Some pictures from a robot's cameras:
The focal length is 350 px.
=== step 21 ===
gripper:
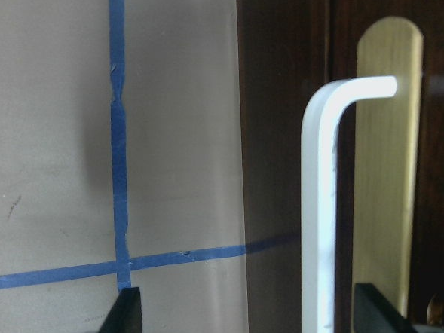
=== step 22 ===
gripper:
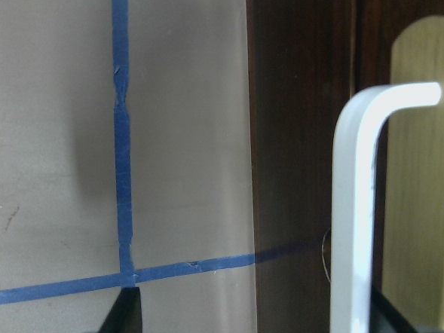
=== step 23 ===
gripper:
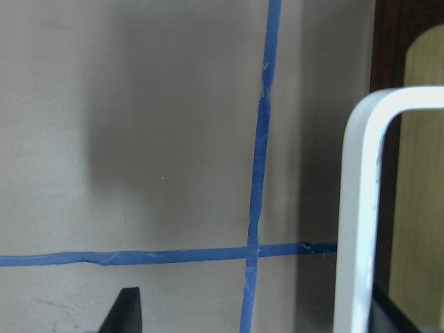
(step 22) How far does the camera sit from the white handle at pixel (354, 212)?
0.113 m

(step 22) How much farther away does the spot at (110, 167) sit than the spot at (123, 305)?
0.110 m

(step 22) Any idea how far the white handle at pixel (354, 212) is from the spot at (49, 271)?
0.209 m

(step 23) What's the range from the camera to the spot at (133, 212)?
0.255 m

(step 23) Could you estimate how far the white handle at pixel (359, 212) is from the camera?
0.151 m

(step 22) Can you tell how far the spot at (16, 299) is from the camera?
0.231 m

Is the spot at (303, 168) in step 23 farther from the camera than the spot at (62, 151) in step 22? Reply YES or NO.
YES

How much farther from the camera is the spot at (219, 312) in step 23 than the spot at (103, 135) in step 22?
0.053 m

